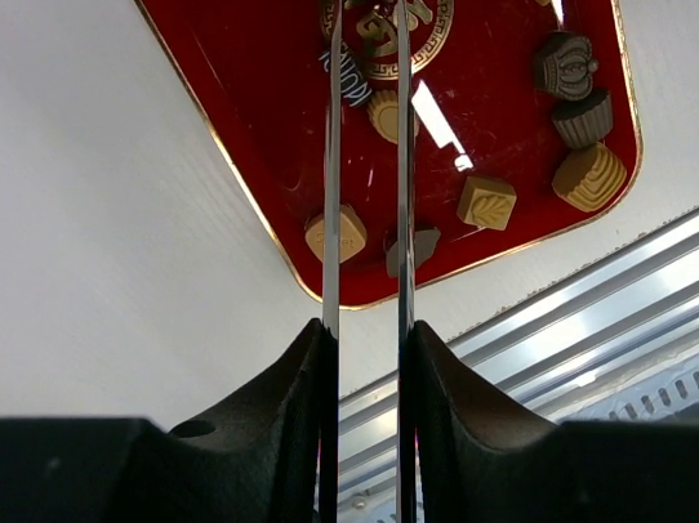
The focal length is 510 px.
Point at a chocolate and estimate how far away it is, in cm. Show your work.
Location: (565, 65)
Endpoints: (566, 32), (566, 99)
Apparent size = 99 - 32 = 67 px
Actual size ≈ 2.6 cm
Distance from the camera = focal length * actual size / apparent size = 510 * 2.6 / 67 = 19.8 cm
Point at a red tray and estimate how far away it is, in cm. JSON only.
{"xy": [239, 26], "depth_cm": 20.9}
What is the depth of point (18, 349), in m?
0.283
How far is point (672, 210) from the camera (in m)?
0.259
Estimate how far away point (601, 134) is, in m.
0.221
